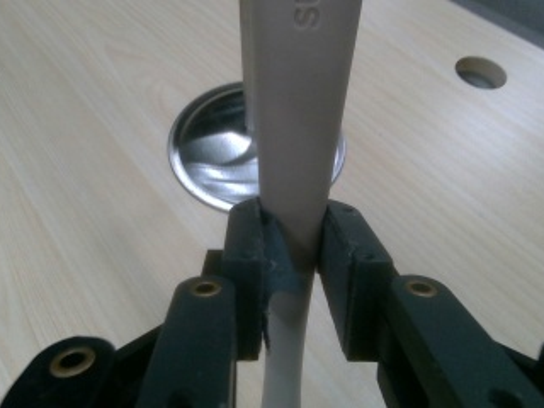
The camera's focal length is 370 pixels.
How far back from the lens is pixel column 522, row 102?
about 358 mm
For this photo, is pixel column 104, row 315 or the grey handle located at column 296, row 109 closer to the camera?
the grey handle located at column 296, row 109
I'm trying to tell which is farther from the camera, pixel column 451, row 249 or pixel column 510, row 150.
pixel column 510, row 150
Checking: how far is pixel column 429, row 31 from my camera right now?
about 413 mm
